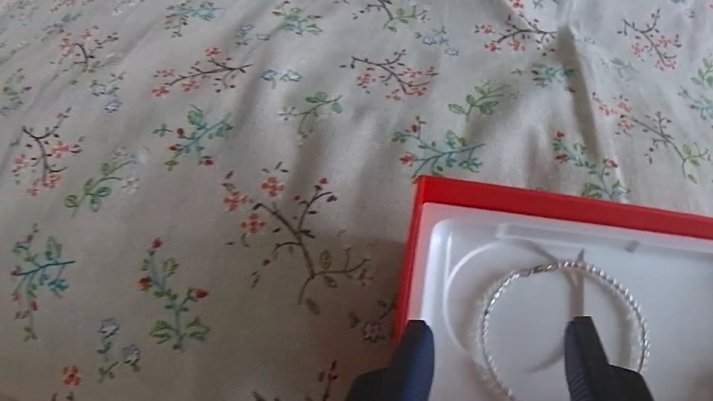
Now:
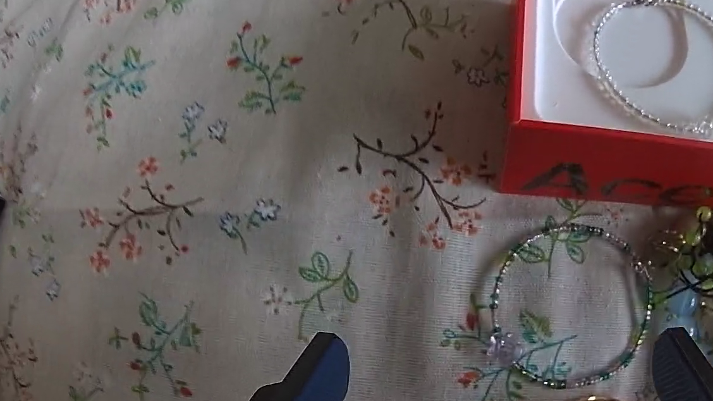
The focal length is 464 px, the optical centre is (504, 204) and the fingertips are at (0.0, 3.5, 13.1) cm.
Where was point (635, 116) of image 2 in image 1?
out of view
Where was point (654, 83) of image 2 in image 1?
[543, 366]
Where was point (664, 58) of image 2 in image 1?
[557, 332]
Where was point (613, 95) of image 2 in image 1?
[496, 387]
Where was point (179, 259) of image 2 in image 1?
out of view
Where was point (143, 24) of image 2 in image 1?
[64, 212]
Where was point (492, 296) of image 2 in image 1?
out of view
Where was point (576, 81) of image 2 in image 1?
[460, 369]
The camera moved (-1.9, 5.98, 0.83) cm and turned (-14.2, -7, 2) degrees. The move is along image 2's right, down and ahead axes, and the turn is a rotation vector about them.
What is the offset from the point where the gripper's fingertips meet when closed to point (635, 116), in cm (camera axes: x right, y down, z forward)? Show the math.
In image 1: out of view, so can't triangulate
Depth ≈ 14.8 cm
Right of the camera ≈ 4.4 cm
Down from the camera ≈ -3.0 cm
Offset = (right, down, depth) - fingertips = (4.4, -3.0, 14.8) - (0.0, 3.5, 13.1) = (4.4, -6.5, 1.7) cm
Between the fingers? no
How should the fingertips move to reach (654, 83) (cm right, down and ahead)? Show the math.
In image 1: (543, 366)
Lens distortion: too large to triangulate
Depth ≈ 15.4 cm
Right of the camera ≈ 5.3 cm
Down from the camera ≈ -4.3 cm
Offset = (right, down, depth) - fingertips = (5.3, -4.3, 15.4) - (0.0, 3.5, 13.1) = (5.3, -7.8, 2.3) cm
Between the fingers? no
